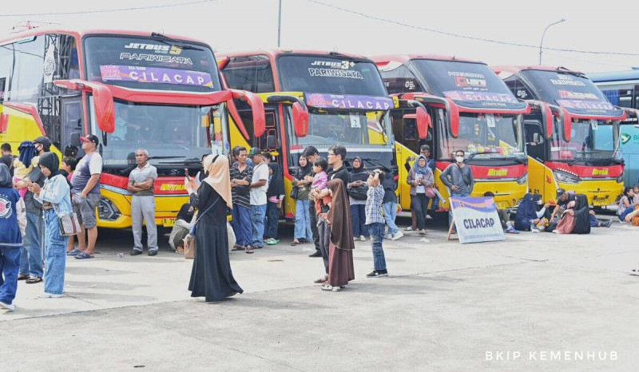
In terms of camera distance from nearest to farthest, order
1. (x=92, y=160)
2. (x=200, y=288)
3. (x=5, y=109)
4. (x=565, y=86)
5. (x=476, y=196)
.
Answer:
(x=200, y=288)
(x=92, y=160)
(x=5, y=109)
(x=476, y=196)
(x=565, y=86)

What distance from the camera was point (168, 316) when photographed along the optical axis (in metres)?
9.12

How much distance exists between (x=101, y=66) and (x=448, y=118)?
779 cm

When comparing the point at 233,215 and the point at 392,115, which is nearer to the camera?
the point at 233,215

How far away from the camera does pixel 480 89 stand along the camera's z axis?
1998 cm

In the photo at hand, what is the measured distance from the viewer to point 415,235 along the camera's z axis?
705 inches

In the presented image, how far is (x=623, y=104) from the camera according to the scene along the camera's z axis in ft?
85.8

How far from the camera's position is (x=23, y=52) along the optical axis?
613 inches

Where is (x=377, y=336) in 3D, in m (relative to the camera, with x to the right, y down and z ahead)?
(0.55, 1.43, 8.30)

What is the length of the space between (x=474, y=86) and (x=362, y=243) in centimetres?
585

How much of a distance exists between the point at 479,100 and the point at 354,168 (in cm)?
476

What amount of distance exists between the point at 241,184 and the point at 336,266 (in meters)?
4.24

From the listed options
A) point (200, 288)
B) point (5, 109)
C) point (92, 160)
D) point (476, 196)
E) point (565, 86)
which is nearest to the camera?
point (200, 288)

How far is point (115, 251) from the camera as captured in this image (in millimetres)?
14414

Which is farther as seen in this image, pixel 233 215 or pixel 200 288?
pixel 233 215

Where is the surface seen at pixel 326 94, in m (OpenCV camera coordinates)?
(0.13, -1.76, 16.89)

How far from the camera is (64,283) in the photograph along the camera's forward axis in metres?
10.6

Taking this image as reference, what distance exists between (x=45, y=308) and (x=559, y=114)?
584 inches

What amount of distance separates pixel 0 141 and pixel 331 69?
253 inches

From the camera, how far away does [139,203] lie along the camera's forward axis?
45.1 feet

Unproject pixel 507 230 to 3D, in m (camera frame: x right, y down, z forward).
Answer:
(4.01, 0.95, 18.67)

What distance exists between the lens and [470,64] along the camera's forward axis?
2041cm
